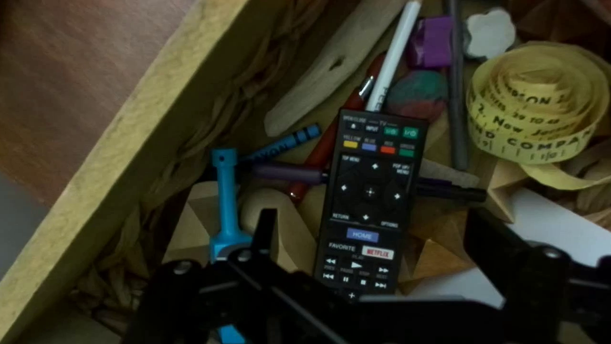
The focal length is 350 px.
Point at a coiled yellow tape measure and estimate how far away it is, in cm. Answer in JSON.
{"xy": [532, 107], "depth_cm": 16.8}
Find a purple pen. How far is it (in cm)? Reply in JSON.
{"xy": [291, 173], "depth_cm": 20.5}
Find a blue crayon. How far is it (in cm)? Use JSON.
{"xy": [286, 144], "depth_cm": 21.1}
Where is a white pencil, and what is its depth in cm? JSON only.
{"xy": [394, 55], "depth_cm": 19.2}
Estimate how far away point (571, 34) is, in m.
0.176
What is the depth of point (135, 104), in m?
0.101
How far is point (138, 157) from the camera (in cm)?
10.8
